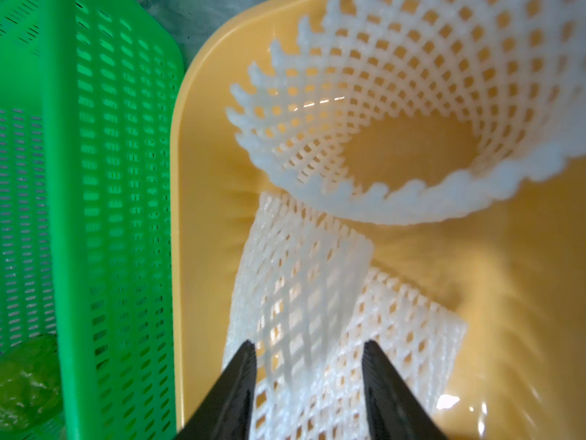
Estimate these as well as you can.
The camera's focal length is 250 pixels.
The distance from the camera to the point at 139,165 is 0.144m.
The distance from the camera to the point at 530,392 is 0.100m.
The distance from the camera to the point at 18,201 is 0.262m.
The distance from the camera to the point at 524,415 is 0.105m.
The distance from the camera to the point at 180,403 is 0.125m.
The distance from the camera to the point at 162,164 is 0.165m.
